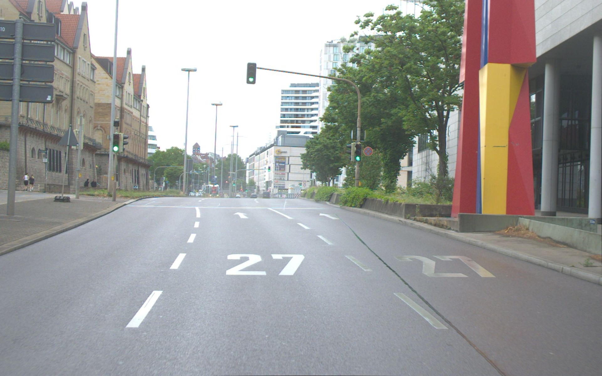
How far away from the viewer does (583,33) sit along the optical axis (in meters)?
40.3

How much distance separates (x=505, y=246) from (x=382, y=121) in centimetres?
3612

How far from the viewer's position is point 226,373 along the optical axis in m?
8.14

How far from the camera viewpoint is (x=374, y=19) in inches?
1690

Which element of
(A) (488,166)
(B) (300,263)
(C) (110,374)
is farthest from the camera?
(A) (488,166)

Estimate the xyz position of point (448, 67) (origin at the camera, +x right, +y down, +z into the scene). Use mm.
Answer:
(5692, -4432, 40991)

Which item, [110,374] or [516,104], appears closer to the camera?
[110,374]

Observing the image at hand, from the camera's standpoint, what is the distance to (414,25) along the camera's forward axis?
40871 mm

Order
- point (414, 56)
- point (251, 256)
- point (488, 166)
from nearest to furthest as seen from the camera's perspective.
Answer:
point (251, 256)
point (488, 166)
point (414, 56)

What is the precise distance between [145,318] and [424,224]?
753 inches

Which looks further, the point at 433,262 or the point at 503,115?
the point at 503,115

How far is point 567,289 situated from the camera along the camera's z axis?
14.4m

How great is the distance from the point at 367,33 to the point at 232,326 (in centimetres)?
3333

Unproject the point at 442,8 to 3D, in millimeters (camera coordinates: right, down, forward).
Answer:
(5822, -7074, 43598)

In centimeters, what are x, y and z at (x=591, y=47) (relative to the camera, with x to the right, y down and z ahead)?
(1173, -543, 4305)

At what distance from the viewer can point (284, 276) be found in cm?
1542

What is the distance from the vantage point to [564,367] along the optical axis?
8.61 meters

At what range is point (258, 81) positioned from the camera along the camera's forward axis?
49.3 meters

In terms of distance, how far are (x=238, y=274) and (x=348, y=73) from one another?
42.3m

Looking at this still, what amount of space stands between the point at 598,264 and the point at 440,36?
26.1 metres

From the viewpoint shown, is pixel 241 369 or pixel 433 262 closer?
pixel 241 369

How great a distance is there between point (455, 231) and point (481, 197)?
17.9 ft

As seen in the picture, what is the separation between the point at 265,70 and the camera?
161 ft
